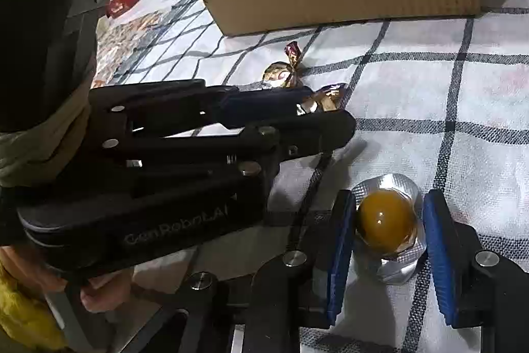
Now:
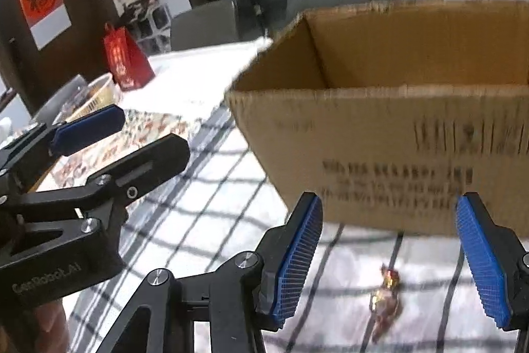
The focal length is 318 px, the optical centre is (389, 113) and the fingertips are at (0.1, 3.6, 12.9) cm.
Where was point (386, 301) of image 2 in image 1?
[283, 78]
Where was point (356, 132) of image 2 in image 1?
out of view
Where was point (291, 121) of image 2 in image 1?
out of view
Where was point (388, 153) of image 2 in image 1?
out of view
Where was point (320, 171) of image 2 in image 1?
out of view
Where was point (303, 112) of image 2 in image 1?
out of view
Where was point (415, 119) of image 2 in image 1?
out of view
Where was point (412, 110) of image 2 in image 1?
out of view
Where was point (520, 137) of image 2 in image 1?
out of view
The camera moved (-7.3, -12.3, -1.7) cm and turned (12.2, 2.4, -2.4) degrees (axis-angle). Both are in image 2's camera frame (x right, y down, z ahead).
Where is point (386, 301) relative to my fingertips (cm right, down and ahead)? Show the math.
In image 1: (283, 78)
Lens distortion: too large to triangulate
Depth by eye ≈ 20.5 cm
Right of the camera ≈ -0.2 cm
Down from the camera ≈ 13.9 cm
From the fingertips = (right, down, depth) - fingertips = (-0.2, 13.9, 20.5) - (0.1, 3.6, 12.9) = (-0.3, 10.3, 7.6) cm
Would the fingertips close on that exact spot? no
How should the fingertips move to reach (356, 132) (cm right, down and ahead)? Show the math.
In image 1: out of view, so can't triangulate
Depth by eye ≈ 18.8 cm
Right of the camera = (x - centre x) * depth / focal length = (356 - 389) * 18.8 / 318 = -2.0 cm
Down from the camera = (y - centre y) * depth / focal length = (132 - 113) * 18.8 / 318 = 1.1 cm
From the fingertips = (right, down, depth) - fingertips = (-2.0, 1.1, 18.8) - (0.1, 3.6, 12.9) = (-2.1, -2.5, 5.9) cm
Would the fingertips close on that exact spot? no
